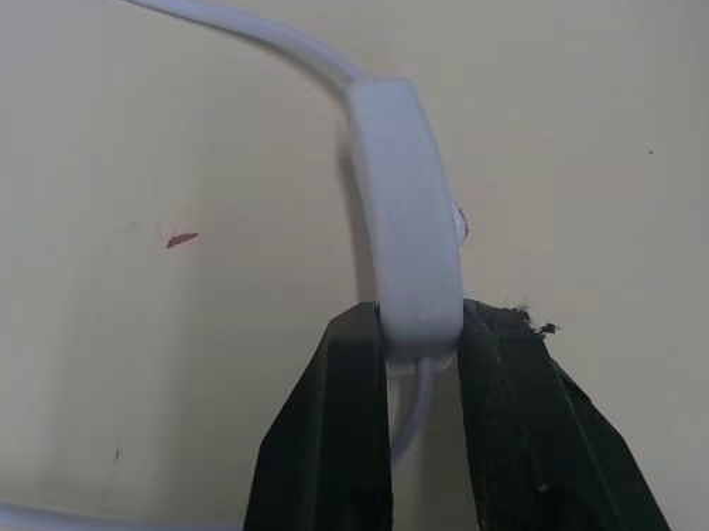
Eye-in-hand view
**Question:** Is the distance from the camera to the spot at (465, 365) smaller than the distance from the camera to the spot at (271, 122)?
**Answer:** Yes.

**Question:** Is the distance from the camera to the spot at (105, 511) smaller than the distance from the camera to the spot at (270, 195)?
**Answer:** Yes.

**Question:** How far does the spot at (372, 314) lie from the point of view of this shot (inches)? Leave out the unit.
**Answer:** 3.4

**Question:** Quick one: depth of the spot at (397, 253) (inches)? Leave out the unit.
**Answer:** 3.4

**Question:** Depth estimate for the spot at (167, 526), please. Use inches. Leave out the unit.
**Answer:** 3.6

